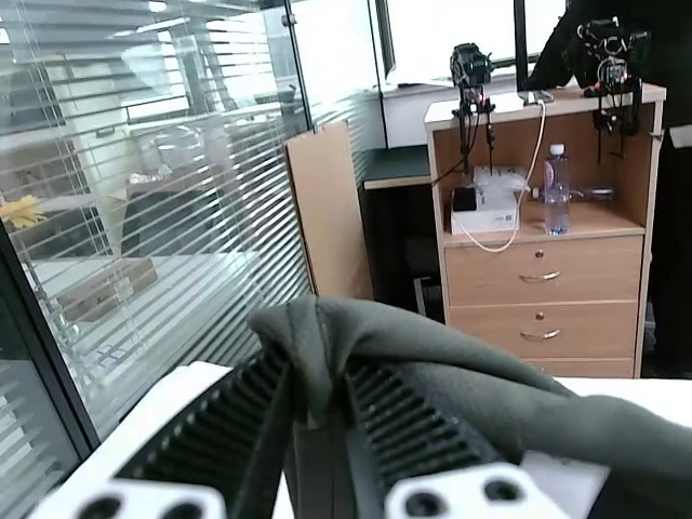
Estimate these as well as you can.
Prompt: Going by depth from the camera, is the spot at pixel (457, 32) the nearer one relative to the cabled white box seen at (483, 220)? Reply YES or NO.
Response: NO.

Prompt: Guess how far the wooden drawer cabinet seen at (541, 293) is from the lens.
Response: 1.37 metres.

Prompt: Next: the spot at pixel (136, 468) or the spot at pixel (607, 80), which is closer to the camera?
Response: The spot at pixel (136, 468).

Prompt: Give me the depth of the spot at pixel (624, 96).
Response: 1.22 metres.

